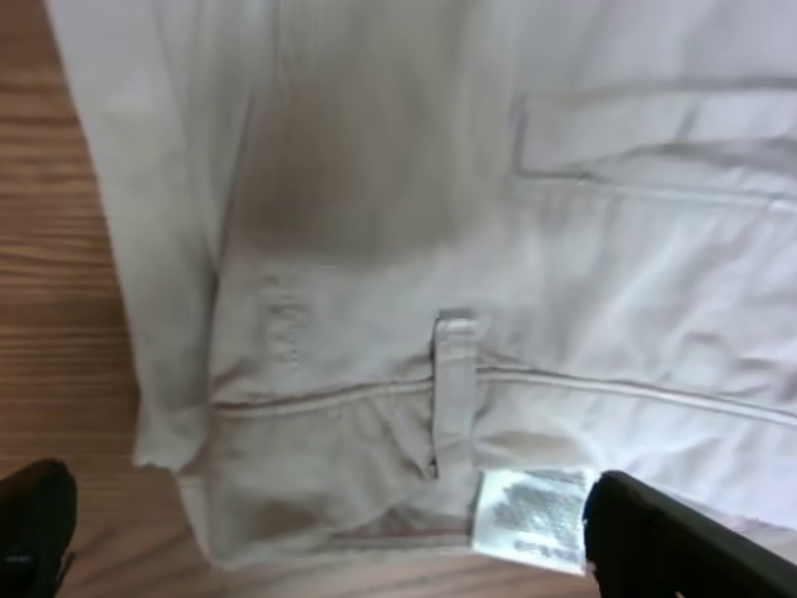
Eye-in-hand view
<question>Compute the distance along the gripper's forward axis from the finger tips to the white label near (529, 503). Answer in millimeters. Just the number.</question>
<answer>54</answer>
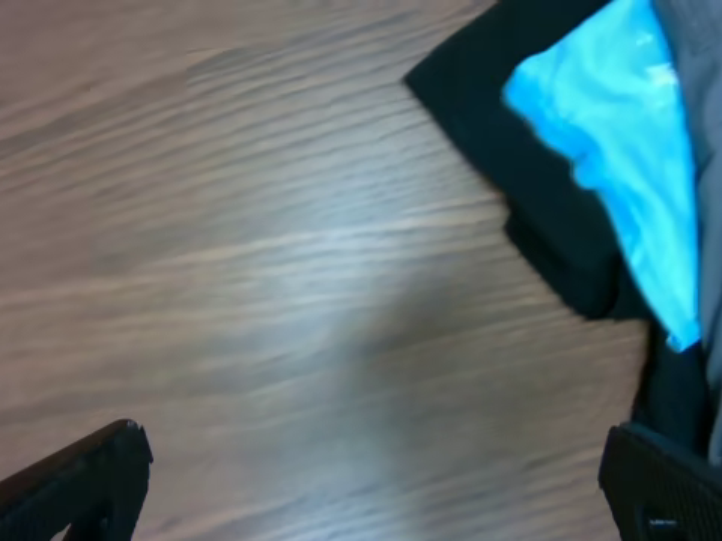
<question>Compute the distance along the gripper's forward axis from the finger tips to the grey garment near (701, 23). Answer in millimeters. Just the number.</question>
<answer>218</answer>
